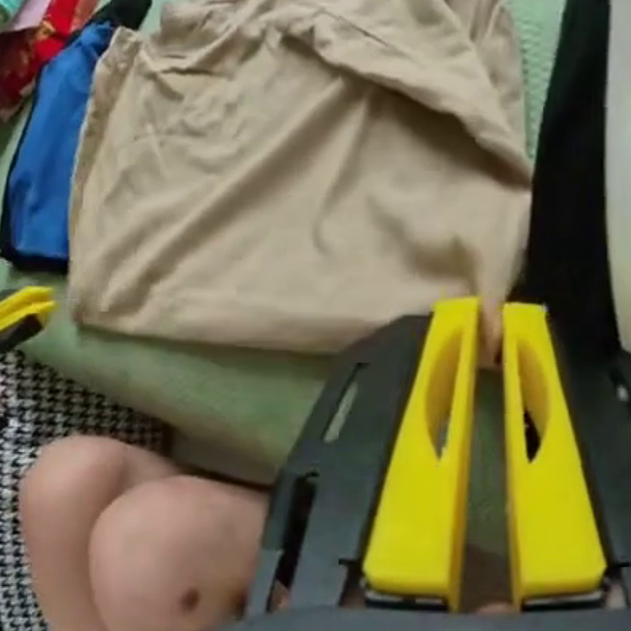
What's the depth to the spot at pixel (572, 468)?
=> 6.4 centimetres.
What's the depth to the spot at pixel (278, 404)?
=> 27.4 centimetres.
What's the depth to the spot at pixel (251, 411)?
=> 29.2 centimetres.
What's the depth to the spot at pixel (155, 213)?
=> 39.5 centimetres.
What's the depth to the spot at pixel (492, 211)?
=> 18.9 centimetres.
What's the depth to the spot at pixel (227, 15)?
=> 40.3 centimetres.
